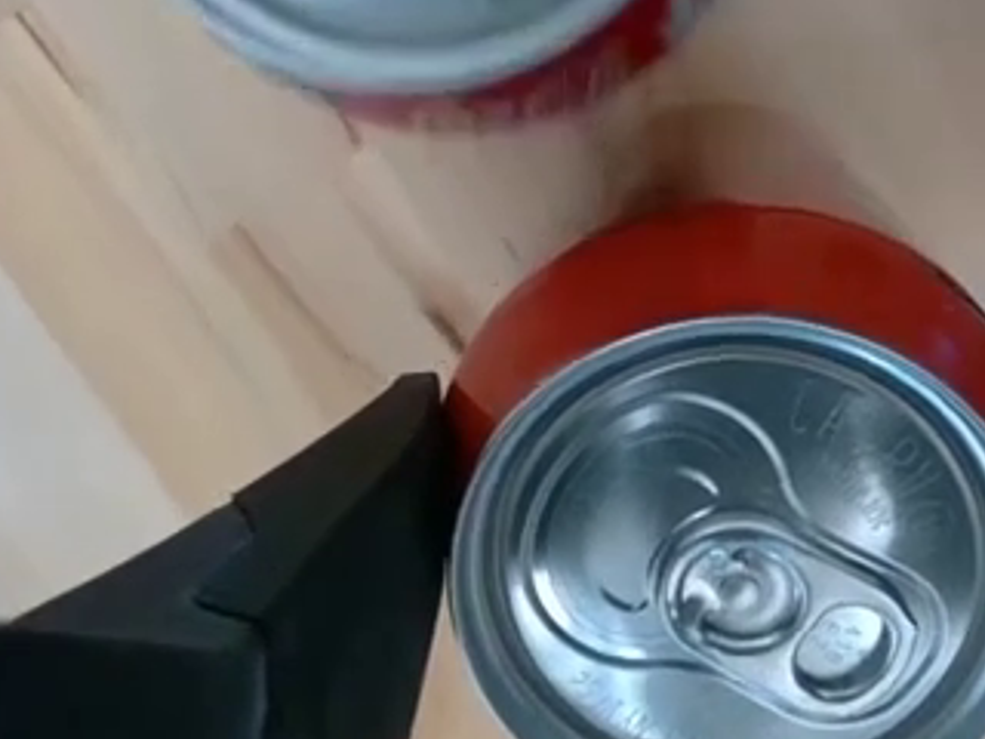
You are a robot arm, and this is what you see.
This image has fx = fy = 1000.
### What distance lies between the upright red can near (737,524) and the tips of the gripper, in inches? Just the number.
1.0

